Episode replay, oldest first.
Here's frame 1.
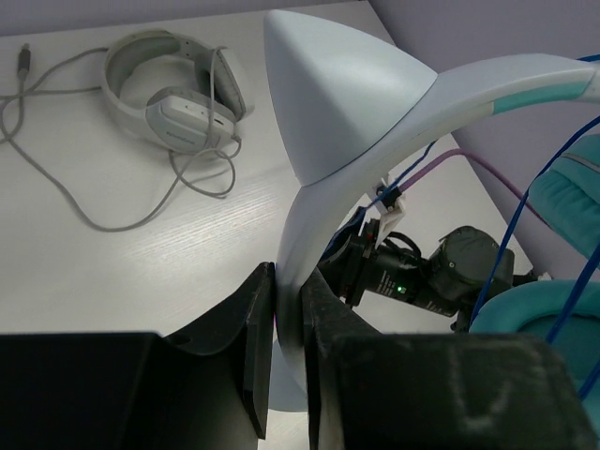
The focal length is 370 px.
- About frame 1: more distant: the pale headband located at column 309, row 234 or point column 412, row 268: point column 412, row 268
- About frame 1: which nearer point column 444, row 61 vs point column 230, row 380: point column 230, row 380
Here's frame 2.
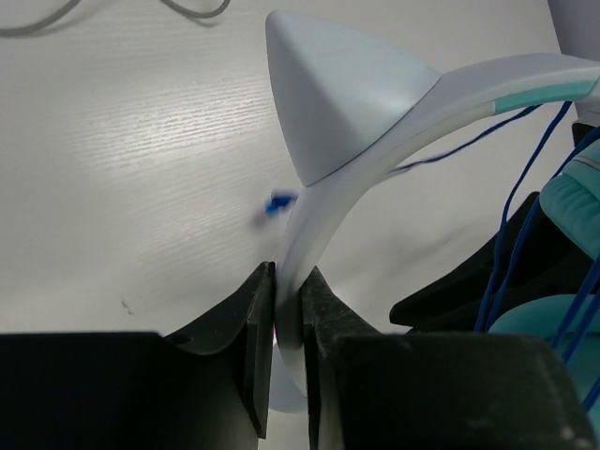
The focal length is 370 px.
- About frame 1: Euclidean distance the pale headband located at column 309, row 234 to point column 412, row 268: 31.7 cm
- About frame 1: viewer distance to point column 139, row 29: 58.0 cm
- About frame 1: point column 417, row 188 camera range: 70.9 cm
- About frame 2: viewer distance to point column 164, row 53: 28.0 cm
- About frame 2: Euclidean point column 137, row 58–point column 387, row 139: 25.1 cm
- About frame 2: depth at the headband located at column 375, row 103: 9.3 cm
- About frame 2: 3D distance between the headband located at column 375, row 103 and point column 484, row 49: 47.4 cm
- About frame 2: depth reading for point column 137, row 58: 27.0 cm
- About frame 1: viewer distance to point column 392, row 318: 59.3 cm
